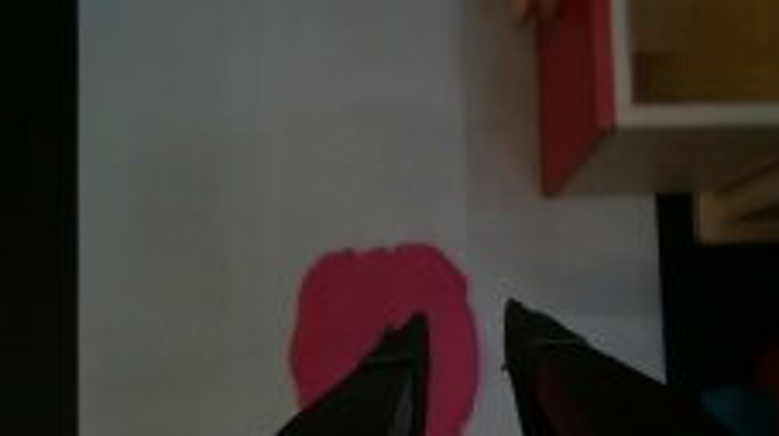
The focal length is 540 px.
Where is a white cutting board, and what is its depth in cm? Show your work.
Pixel: (173, 214)
Opposite edges: (80, 286), (657, 286)
Size in pixels = 657 - 80 = 577 px
Real size: about 30.7 cm
Depth = focal length * real size / size in pixels = 540 * 30.7 / 577 = 28.7 cm
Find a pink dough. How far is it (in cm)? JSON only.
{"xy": [348, 324], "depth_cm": 28.4}
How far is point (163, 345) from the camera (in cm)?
27.9
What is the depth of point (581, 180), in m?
0.257
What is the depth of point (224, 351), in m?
0.280
